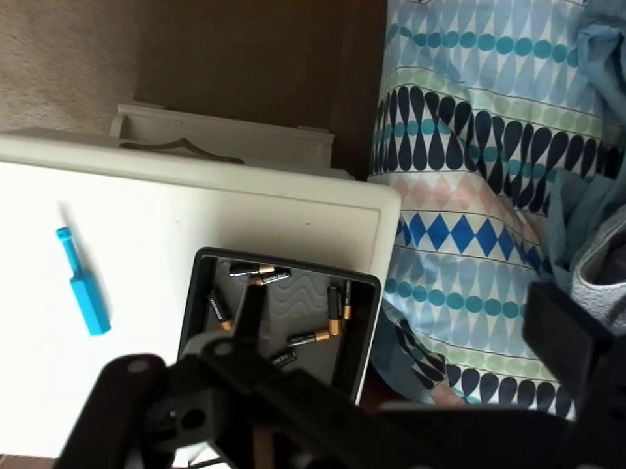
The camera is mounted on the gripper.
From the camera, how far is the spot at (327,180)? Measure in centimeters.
approximately 46 centimeters

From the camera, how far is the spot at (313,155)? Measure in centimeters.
approximately 102 centimeters

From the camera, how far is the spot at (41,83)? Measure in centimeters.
approximately 105 centimeters

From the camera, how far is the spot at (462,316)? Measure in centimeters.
approximately 50 centimeters

